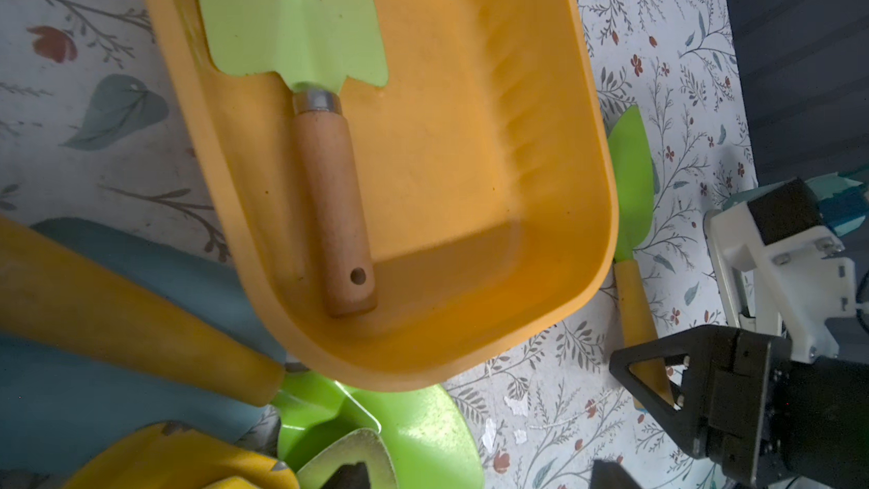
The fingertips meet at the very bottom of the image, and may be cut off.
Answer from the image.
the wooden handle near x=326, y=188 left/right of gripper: Left
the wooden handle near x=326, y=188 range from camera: 5.6in
